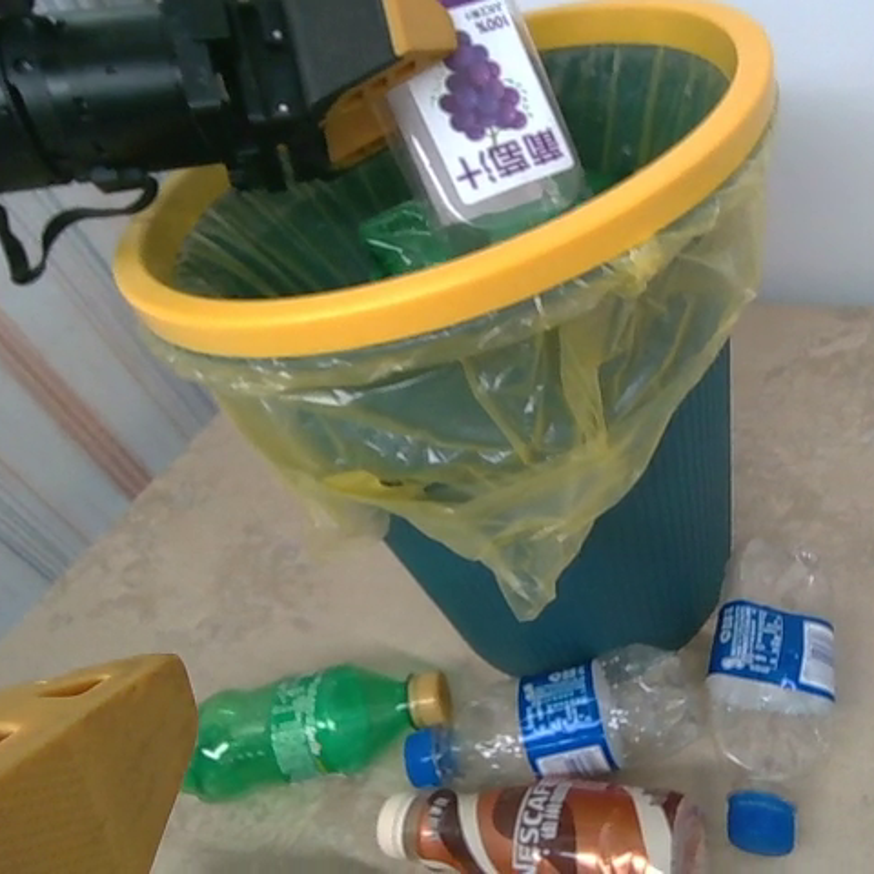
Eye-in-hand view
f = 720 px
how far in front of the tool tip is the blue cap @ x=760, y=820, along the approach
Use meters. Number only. 0.144
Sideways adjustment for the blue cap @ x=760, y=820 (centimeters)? right by 9.7
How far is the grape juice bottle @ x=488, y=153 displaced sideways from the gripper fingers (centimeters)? left by 2.6
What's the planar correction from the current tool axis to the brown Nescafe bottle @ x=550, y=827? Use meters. right by 0.001 and down by 0.228
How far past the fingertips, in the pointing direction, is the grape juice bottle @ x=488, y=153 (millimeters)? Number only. 239
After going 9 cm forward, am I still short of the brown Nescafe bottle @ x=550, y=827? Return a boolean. true
